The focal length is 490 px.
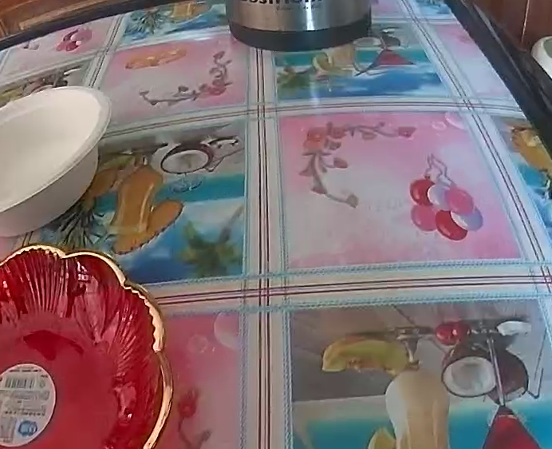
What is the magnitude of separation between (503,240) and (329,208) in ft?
0.310

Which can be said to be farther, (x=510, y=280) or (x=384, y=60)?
(x=384, y=60)

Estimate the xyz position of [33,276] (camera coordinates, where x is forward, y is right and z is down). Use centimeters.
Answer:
(22.4, -12.1, 2.1)

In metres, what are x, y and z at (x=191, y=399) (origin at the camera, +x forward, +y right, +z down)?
(0.196, -0.036, 0.073)

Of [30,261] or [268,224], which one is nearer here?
[30,261]

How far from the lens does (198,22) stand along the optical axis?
0.452 metres

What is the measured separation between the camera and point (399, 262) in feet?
0.770

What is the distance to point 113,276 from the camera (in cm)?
21.0

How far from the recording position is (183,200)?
279 millimetres

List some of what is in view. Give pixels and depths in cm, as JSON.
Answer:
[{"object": "table", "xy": [395, 257], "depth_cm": 23.7}]

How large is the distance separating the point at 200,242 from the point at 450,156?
6.18 inches

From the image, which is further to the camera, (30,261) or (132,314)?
(30,261)

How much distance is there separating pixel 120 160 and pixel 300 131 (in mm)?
117

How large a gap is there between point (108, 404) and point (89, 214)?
12.7 cm

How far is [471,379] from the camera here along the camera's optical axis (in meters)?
0.190

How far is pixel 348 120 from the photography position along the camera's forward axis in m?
0.315

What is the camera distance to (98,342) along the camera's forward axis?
211 mm

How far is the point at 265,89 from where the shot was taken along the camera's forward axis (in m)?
0.351
